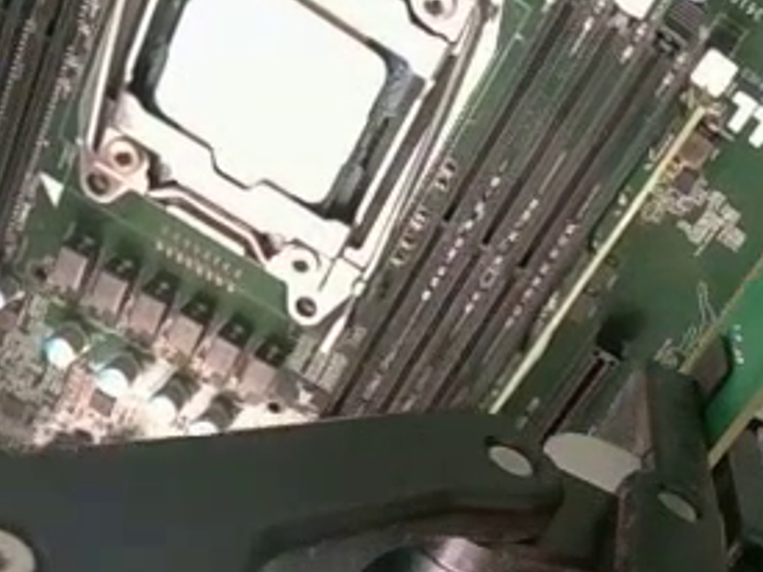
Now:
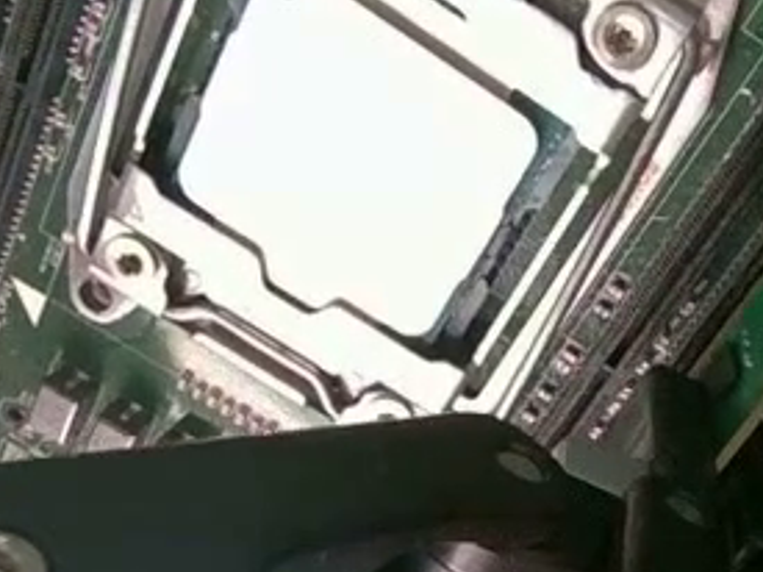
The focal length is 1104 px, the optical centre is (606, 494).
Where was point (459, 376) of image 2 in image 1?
[346, 231]
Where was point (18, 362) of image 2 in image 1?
[42, 233]
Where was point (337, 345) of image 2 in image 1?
[264, 212]
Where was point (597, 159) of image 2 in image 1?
[426, 82]
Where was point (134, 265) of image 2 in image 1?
[126, 159]
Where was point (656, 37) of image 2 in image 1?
[456, 3]
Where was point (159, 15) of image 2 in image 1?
out of view
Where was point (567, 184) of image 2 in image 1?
[408, 99]
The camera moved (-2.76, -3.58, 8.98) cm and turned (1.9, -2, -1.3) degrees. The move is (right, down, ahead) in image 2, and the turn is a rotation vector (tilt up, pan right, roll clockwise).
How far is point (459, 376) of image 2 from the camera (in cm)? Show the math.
In image 1: (346, 231)
Lens distortion: small
Without the rotation = (346, 231) rotated by (-1.9, 2, 1.3) degrees = (394, 266)
Parallax in y = 266 - 376 = -110 px
Pixels from centre = 266 - 494 = -228 px
Depth = (focal length × move down - pixels from centre × move ahead) / parallax = (1104 × (-3.58) - (-228) × 8.98) / (-110) = (-3952.32 - (-2047.44)) / (-110) = -1904.88 / (-110) = 17.3 cm
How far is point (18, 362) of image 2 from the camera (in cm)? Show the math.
In image 1: (42, 233)
Lens distortion: small
Without the rotation = (42, 233) rotated by (-1.9, 2, 1.3) degrees = (99, 263)
Parallax in y = 263 - 362 = -99 px
Pixels from centre = 263 - 494 = -231 px
Depth = (focal length × move down - pixels from centre × move ahead) / parallax = (1104 × (-3.58) - (-231) × 8.98) / (-99) = (-3952.32 - (-2074.38)) / (-99) = -1877.94 / (-99) = 19.0 cm
